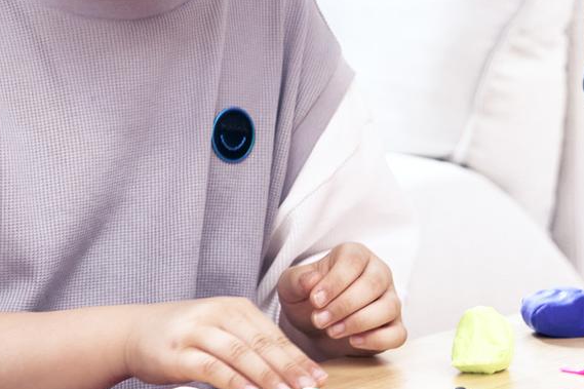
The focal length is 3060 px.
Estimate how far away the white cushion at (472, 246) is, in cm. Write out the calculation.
Endpoints: (408, 282), (580, 282)
Actual size ≈ 14.3 cm
Apparent size = 580 - 408 = 172 px
Distance = focal length * actual size / apparent size = 3060 * 14.3 / 172 = 254.4 cm
